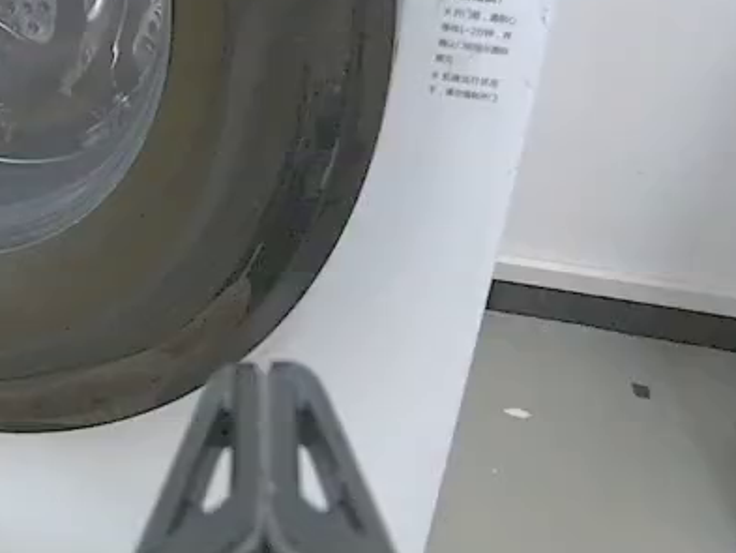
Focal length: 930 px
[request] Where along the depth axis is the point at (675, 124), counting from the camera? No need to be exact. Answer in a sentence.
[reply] In this image, the depth of the point at (675, 124) is roughly 36 in.
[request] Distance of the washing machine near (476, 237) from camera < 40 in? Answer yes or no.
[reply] yes
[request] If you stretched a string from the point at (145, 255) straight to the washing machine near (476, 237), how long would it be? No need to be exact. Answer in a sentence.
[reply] The segment joining the point at (145, 255) and the washing machine near (476, 237) has a length of 6 in.
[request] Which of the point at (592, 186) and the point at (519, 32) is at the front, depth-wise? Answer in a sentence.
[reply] Of the point at (592, 186) and the point at (519, 32), the lower depth value goes to the point at (519, 32).
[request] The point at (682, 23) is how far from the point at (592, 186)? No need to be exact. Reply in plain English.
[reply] Straight-line distance, the point at (592, 186) to the point at (682, 23): 7 in.
